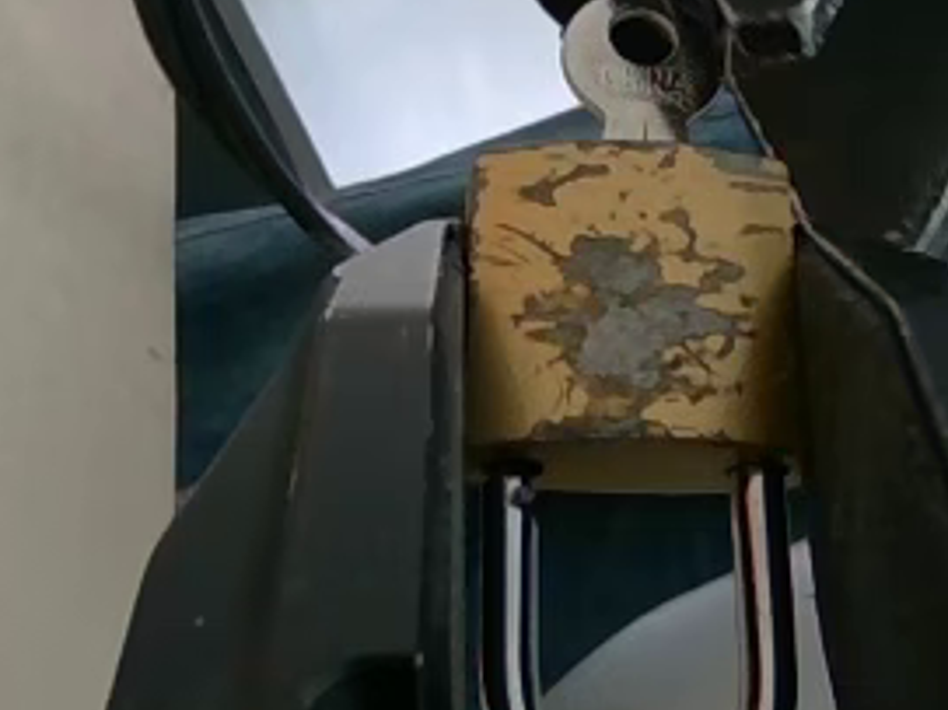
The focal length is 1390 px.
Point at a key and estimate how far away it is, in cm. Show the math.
Pixel: (634, 71)
Edges: (578, 12), (687, 121)
Size in pixels = sqrt((687 - 578)**2 + (121 - 12)**2) = 154 px
Real size ~ 1.2 cm
Distance = focal length * real size / size in pixels = 1390 * 1.2 / 154 = 10.8 cm
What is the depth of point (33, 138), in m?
0.282
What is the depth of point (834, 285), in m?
0.088
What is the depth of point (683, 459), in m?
0.094
